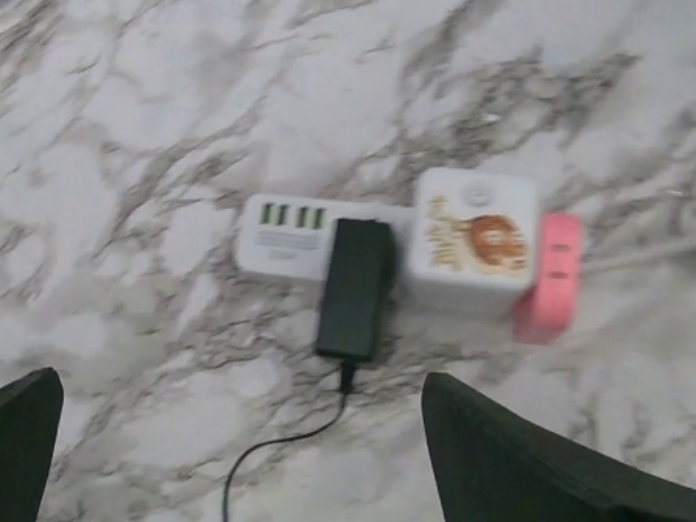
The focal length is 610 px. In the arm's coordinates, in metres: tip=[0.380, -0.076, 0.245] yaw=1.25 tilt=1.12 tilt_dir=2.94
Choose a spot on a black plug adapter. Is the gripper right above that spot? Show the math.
Black plug adapter: pixel (365, 253)
Going straight down, the gripper lands at: (348, 424)
Gap right in the picture ≈ 0.020 m
Gap up in the picture ≈ 0.080 m
Picture right, in the arm's axes = (cos(yaw), sin(yaw)) = (cos(1.25), sin(1.25)) = (0.315, 0.949)
Picture up, in the arm's axes = (-sin(yaw), cos(yaw)) = (-0.949, 0.315)
Move = gap right × picture right + gap up × picture up = 0.020 × (0.315, 0.949) + 0.080 × (-0.949, 0.315) = (-0.070, 0.044) m
New position = tip + move = (0.380, -0.076) + (-0.070, 0.044) = (0.310, -0.032) m
Distance to move = √((-0.070)² + 0.044²) = 0.083 m
Lined up (within 0.02 m)? 0.083 ≥ 0.02, so no
